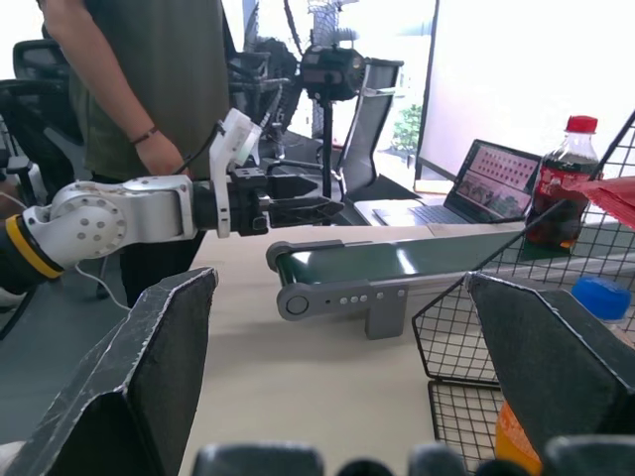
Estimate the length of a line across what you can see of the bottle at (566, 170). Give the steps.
Physical size ≈ 16.3 cm
Edge pixels: (547, 247), (581, 116)
Size in the image = sqrt((581 - 547)^2 + (247 - 116)^2) = 135 px
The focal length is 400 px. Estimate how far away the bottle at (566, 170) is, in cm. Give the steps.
Distance = focal length * physical size / size in the image = 400 * 16.3 / 135 = 48.3 cm
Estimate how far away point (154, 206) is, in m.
0.343
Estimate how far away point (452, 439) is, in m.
0.311
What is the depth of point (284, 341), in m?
0.410
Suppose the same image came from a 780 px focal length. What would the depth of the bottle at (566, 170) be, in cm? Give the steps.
Distance = focal length * physical size / size in the image = 780 * 16.3 / 135 = 94.2 cm
